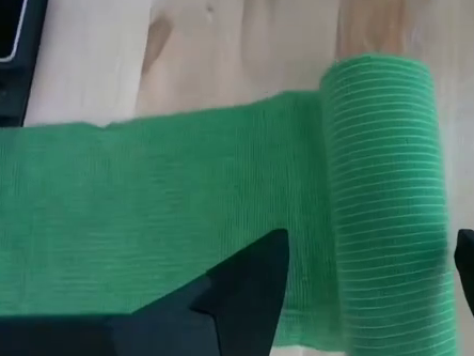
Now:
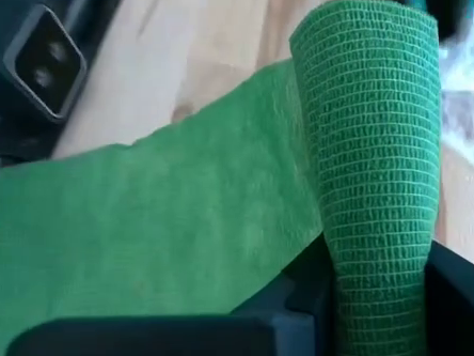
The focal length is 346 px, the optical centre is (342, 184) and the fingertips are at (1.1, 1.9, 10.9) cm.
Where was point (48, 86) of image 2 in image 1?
out of view
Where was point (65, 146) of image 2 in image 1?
[37, 99]
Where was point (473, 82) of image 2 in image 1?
out of view
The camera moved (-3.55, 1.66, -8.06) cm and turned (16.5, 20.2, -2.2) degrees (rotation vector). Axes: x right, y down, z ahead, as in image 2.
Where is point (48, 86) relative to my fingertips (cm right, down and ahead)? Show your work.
Same point in image 1: out of view, so can't triangulate
Estimated depth ≈ 17.1 cm
Right of the camera ≈ -14.7 cm
Down from the camera ≈ -4.9 cm
Offset = (right, down, depth) − fingertips = (-14.7, -4.9, 17.1) − (1.1, 1.9, 10.9) = (-15.8, -6.8, 6.2) cm
Between the fingers? no
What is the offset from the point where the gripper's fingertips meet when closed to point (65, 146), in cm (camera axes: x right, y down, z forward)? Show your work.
Same point in image 1: (37, 99)
Lens distortion: small
Corrected for the turn = (37, 99) rotated by (-16.5, -20.2, 2.2) degrees = (-263, 163)
Disparity in x = -263 − 65 = -328 px
Pixels from centre = -263 − 342 = -605 px
Depth = (focal length × move right − pixels from centre × move ahead) ÷ disparity = (346 × (-3.55) − (-605) × (-8.06)) ÷ (-328) = (-1228.3 − 4876.3) ÷ (-328) = -6104.6 ÷ (-328) = 18.6 cm
Right of the camera ≈ -15.1 cm
Down from the camera ≈ -2.0 cm
Offset = (right, down, depth) − fingertips = (-15.1, -2.0, 18.6) − (1.1, 1.9, 10.9) = (-16.2, -3.9, 7.7) cm
Between the fingers? no
